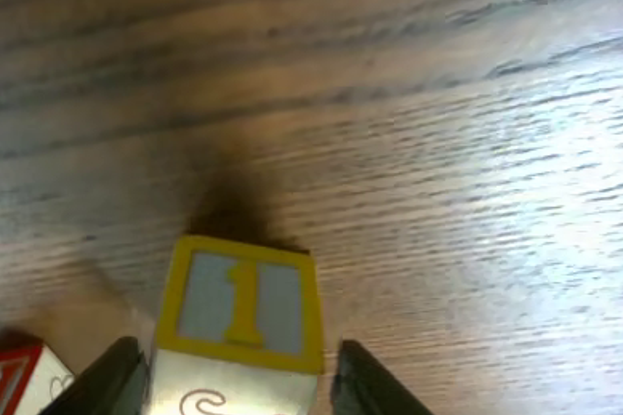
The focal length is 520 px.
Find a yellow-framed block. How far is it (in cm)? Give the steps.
Pixel: (298, 362)
Endpoints: (166, 290), (321, 317)
Size in the image = sqrt((321 - 166)^2 + (317 - 290)^2) = 157 px
Actual size: about 2.9 cm
Depth = focal length * actual size / size in the image = 520 * 2.9 / 157 = 9.6 cm
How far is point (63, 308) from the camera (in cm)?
12.8
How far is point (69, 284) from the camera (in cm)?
12.3
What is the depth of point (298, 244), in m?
0.111
